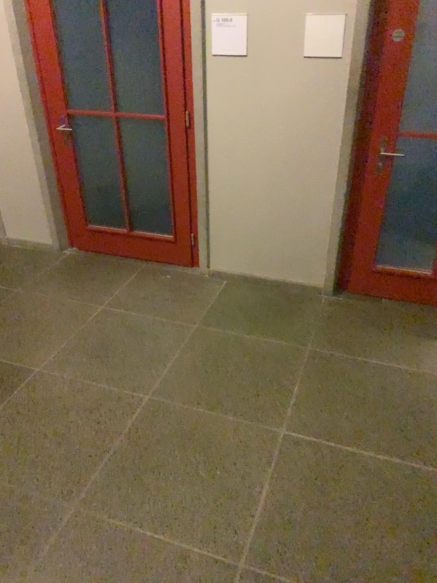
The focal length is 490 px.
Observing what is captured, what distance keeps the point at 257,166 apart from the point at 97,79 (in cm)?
150

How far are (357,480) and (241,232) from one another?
6.09 ft

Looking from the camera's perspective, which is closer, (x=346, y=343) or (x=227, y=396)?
(x=227, y=396)

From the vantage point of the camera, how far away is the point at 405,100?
8.95 ft

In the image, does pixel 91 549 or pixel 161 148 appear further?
pixel 161 148

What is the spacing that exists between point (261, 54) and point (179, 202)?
44.7 inches

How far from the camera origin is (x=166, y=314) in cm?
321

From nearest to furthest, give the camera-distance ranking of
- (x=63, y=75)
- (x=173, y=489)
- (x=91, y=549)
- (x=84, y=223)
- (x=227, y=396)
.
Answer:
(x=91, y=549) → (x=173, y=489) → (x=227, y=396) → (x=63, y=75) → (x=84, y=223)

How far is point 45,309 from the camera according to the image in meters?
3.27

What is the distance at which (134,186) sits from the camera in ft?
11.8

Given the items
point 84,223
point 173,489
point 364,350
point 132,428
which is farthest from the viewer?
point 84,223

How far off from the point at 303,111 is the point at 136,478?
220 centimetres

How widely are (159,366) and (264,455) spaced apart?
836 millimetres

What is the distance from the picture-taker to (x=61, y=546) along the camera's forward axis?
1.86 meters

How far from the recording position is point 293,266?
3408 millimetres

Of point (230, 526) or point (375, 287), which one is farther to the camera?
point (375, 287)

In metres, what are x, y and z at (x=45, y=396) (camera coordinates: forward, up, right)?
(2.56, -0.58, -0.91)

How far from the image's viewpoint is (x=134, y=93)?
10.9 ft

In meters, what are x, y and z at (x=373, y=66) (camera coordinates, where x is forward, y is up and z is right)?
(2.69, 1.21, 0.86)

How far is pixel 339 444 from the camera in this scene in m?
2.26

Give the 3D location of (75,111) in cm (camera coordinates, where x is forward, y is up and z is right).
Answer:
(362, 129, -106)

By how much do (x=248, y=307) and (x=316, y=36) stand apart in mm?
1659

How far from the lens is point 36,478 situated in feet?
6.97
